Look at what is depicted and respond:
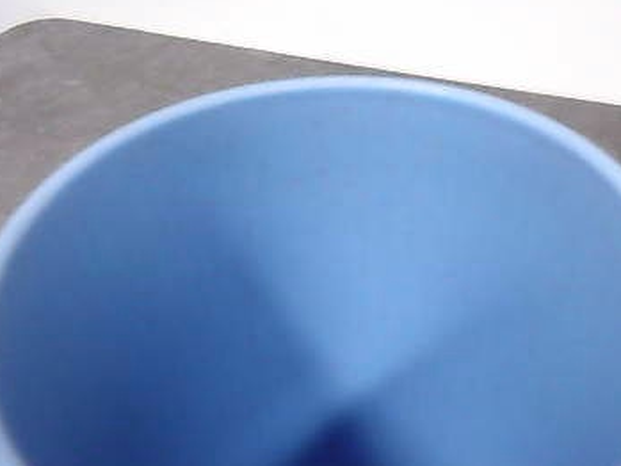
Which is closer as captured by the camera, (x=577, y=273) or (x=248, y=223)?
(x=577, y=273)

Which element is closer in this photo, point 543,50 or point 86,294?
point 86,294

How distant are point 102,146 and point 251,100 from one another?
21mm

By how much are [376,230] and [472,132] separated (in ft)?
0.077

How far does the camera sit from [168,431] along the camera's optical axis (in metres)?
0.122

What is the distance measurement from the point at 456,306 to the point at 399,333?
0.013 metres

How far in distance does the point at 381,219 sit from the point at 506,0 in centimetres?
72.3

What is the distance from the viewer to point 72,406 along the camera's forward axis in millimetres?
98

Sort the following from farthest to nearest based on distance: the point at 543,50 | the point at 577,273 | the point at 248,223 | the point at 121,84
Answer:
the point at 121,84
the point at 543,50
the point at 248,223
the point at 577,273

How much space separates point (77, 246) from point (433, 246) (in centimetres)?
5.1

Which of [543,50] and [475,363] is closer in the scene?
[475,363]

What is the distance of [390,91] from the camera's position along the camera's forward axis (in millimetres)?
110

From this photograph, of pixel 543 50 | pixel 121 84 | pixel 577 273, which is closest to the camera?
pixel 577 273

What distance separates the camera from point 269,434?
0.463 feet

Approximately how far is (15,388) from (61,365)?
1.3cm

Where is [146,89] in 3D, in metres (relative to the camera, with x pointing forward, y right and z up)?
(0.893, -0.176, 0.153)

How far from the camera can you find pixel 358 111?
114 mm

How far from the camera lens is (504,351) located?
4.66 inches

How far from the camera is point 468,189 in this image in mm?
112

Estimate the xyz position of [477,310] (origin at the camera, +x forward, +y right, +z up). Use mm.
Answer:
(120, 25, -12)

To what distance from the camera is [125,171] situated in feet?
0.346

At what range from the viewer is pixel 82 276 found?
0.102 meters

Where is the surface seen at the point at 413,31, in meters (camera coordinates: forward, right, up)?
(0.845, 0.107, 0.207)
